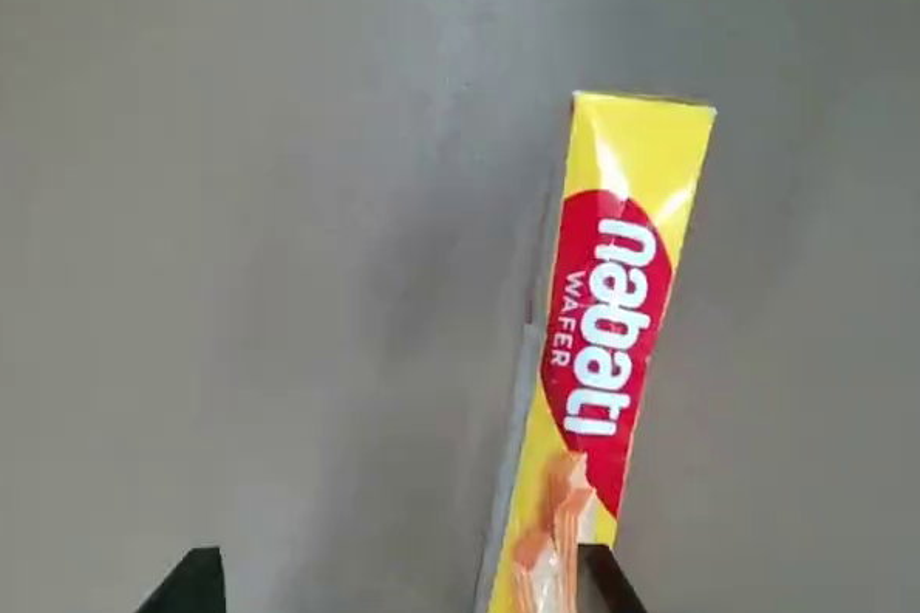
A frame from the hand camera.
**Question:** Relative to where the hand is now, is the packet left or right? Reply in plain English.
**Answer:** The lateral correction needed for the packet is to the right.

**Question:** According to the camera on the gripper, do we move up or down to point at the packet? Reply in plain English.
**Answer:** In the camera picture, the vertical way to aim at the packet is up.

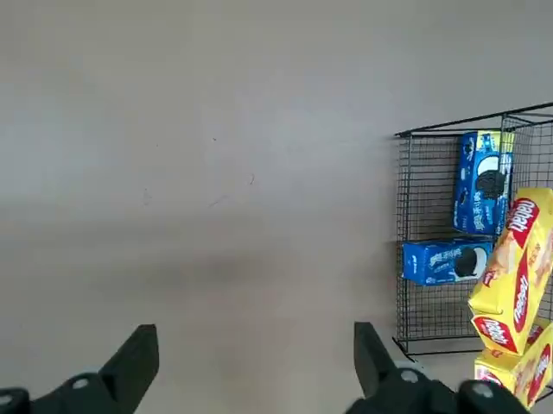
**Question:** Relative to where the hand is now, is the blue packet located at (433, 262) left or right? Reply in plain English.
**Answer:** The lateral correction needed for the blue packet located at (433, 262) is to the right.

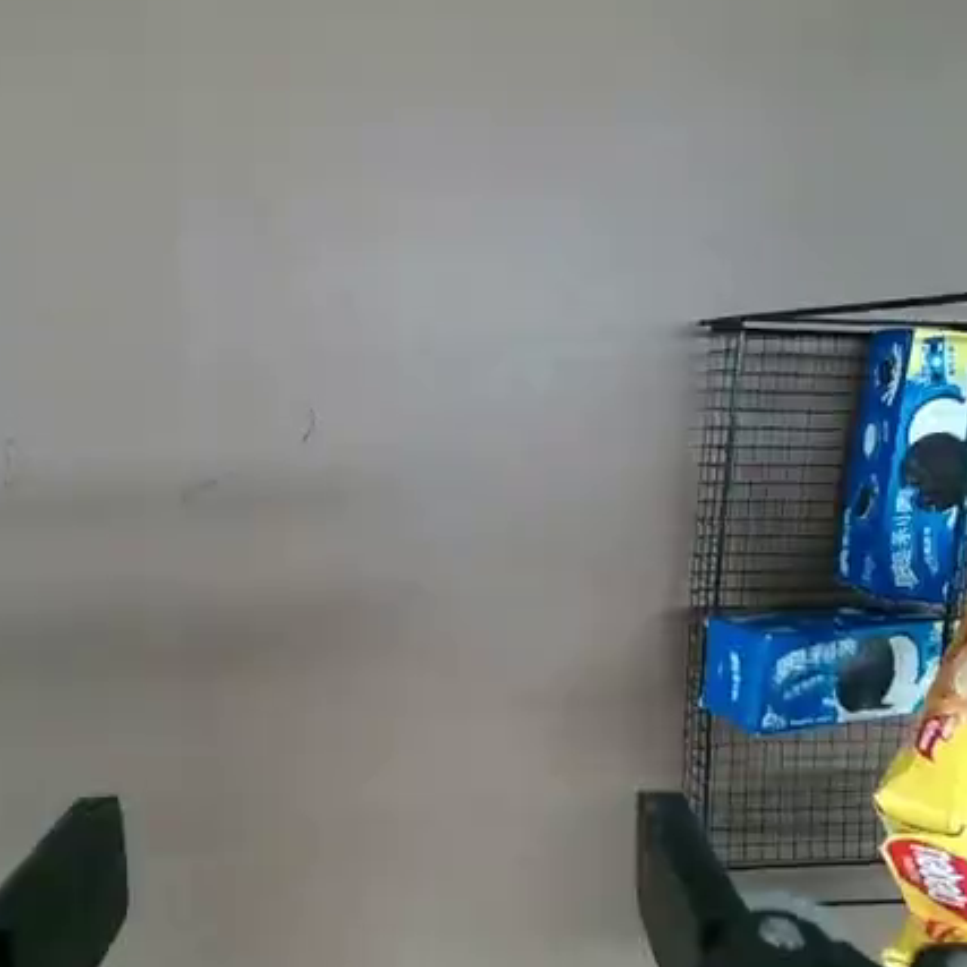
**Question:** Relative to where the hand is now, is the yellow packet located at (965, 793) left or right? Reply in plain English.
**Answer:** The lateral correction needed for the yellow packet located at (965, 793) is to the right.

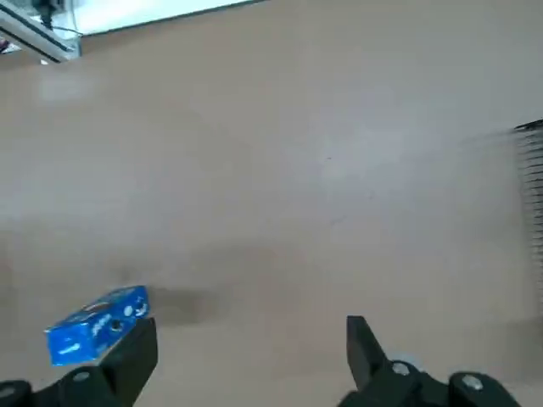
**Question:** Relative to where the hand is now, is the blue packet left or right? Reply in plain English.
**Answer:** The lateral correction needed for the blue packet is to the left.

